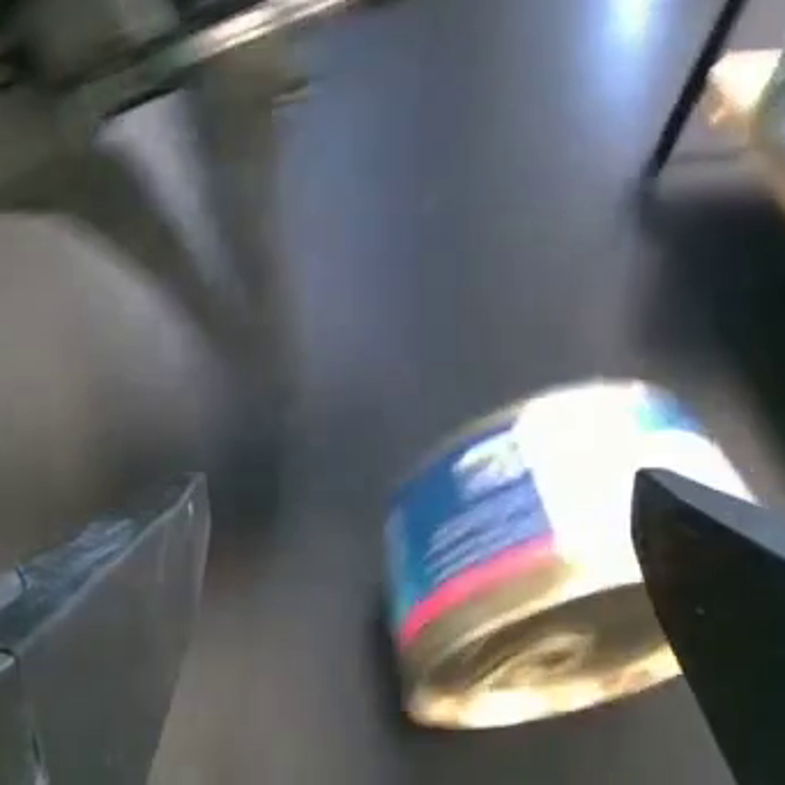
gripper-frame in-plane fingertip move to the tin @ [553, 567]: 0.025 meters to the right; 0.027 meters down
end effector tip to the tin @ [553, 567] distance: 0.042 meters
